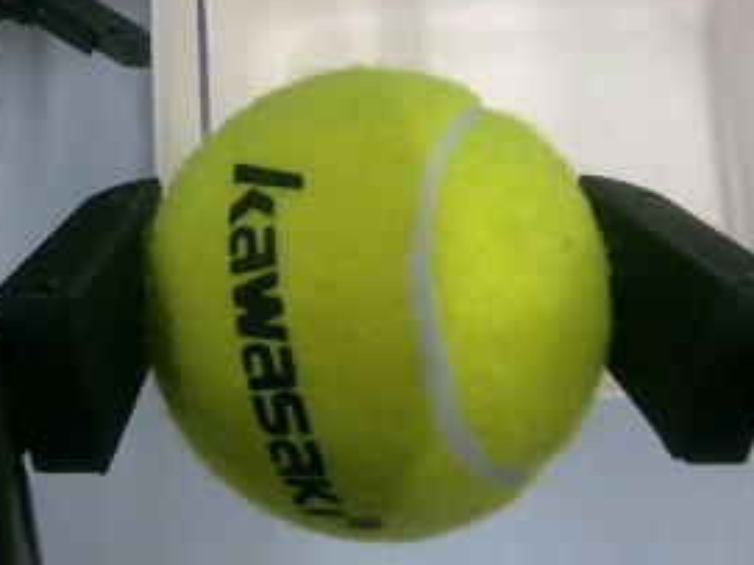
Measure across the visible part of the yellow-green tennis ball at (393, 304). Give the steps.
Physical size: about 6.2 cm
Endpoints: (154, 304), (607, 304)
Size in pixels = 607 - 154 = 453 px
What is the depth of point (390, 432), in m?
0.072
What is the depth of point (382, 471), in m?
0.074
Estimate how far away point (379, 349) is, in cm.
7.0
